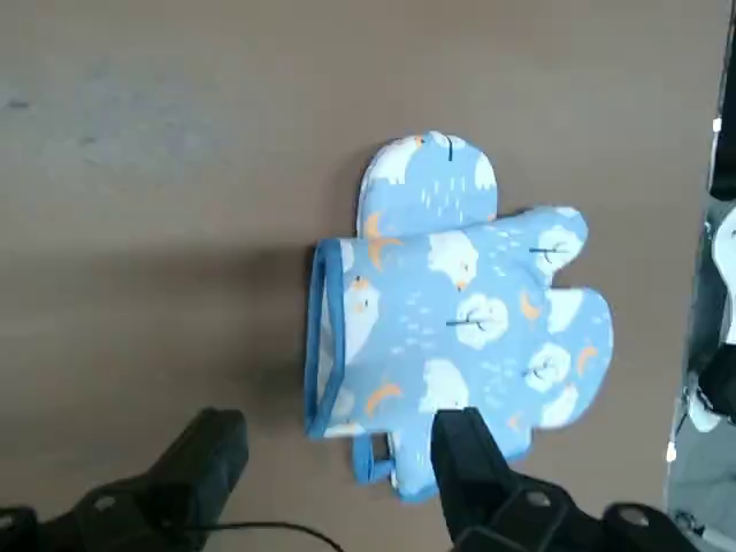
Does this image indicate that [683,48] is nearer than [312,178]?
No

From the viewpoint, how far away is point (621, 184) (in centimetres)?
38.7

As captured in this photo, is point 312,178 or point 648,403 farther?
point 648,403

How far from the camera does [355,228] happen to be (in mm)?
294

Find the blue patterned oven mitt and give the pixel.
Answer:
(460, 311)

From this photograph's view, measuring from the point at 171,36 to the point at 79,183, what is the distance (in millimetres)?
92

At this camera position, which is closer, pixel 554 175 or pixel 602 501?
pixel 554 175

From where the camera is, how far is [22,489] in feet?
0.80

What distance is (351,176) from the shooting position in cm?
28.7

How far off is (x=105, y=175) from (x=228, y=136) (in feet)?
0.22

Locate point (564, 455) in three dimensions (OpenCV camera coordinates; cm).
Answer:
(18.2, 16.6, 41.8)

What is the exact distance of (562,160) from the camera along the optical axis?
0.36m

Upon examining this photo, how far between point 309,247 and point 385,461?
0.17 meters

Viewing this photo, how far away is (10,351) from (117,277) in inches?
2.48

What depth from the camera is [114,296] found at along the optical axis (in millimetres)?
244

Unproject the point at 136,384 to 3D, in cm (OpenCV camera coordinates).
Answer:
(-13.7, 6.0, 25.7)

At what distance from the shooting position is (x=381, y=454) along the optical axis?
332 mm

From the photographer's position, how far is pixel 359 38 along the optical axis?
0.27 meters
